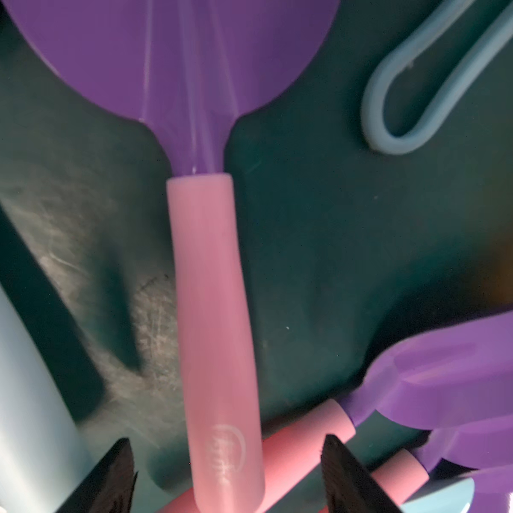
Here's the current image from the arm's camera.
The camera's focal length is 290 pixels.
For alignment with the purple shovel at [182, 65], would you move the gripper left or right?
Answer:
Left for the purple shovel at [182, 65].
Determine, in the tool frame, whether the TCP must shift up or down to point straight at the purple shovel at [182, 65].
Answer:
Shift up.
